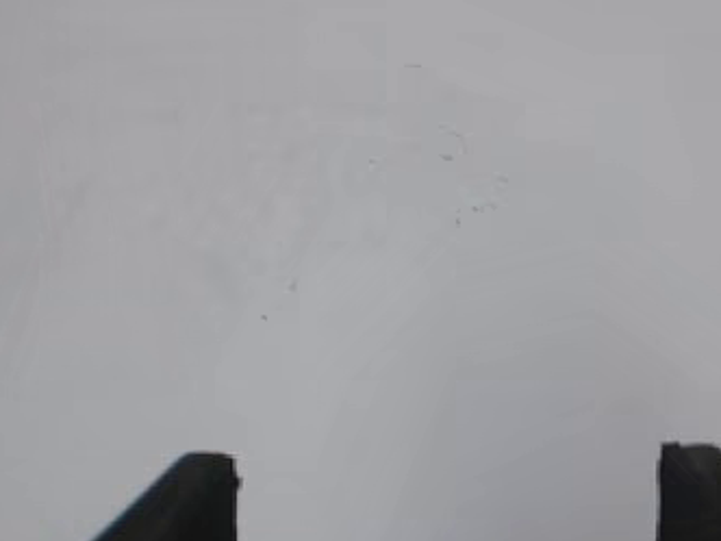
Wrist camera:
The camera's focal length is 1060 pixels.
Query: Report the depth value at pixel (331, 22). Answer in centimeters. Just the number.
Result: 53.9
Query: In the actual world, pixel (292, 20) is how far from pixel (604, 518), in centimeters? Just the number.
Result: 30.0
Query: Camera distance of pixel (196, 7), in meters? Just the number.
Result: 0.551
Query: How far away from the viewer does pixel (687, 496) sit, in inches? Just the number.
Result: 4.0
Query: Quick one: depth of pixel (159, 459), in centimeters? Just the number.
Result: 39.1
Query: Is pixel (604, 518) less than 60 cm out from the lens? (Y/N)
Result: Y
